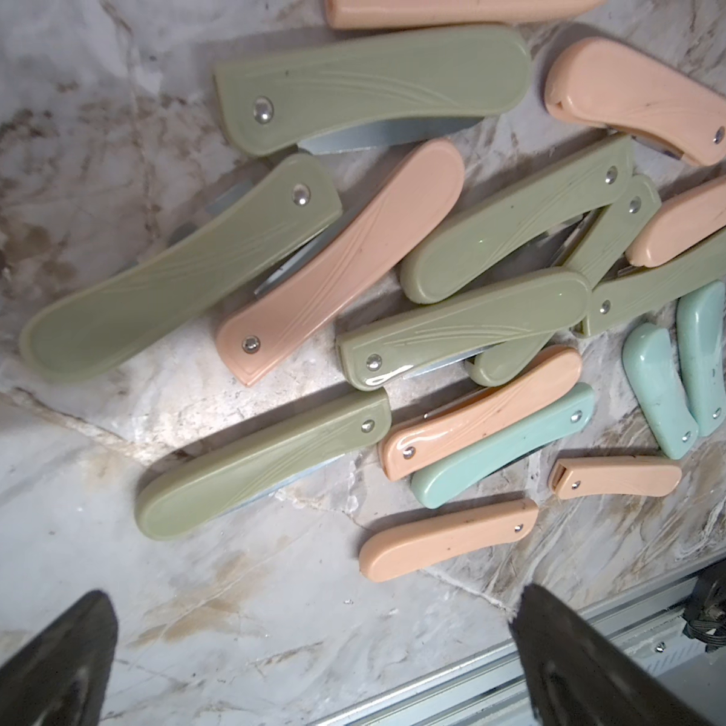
[request] With x counting up from the image's left edge, would assigning the sage-green fruit knife at [409, 86]'s x to the sage green knife at [94, 328] by mistake give an x that is too small or too large?
Options: too small | too large
[reply] too large
[request] Suppose the sage green knife at [94, 328] leans over sideways onto the sage-green fruit knife at [409, 86]. Which side of the sage green knife at [94, 328] should be propped, right or left, camera's view?
Options: left | right
[reply] right
